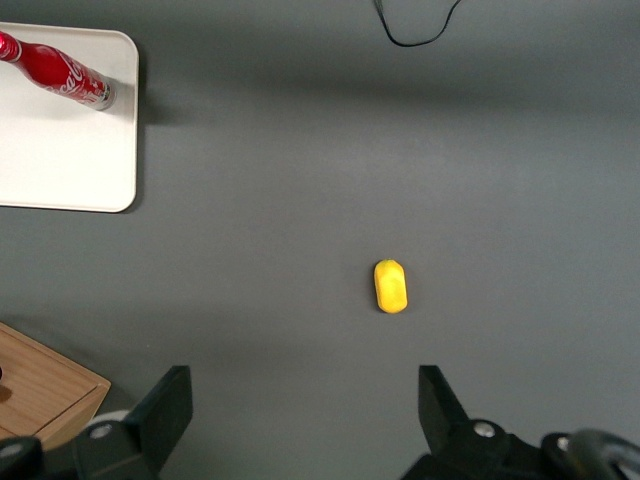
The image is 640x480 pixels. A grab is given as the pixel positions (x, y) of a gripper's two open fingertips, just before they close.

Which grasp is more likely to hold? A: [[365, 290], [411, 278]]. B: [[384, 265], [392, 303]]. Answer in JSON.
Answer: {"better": "A", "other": "too_narrow"}

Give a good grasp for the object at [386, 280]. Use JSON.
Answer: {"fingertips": [[368, 287], [408, 282]]}

